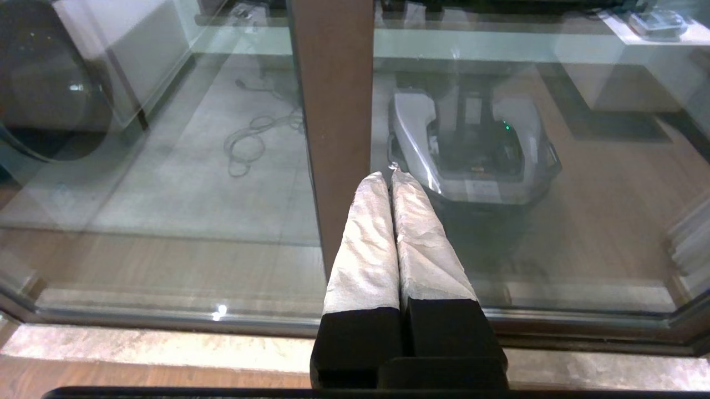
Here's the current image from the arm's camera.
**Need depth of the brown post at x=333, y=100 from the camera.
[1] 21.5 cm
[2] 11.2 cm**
1

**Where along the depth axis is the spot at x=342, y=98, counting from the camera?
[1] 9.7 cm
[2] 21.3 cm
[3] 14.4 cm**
2

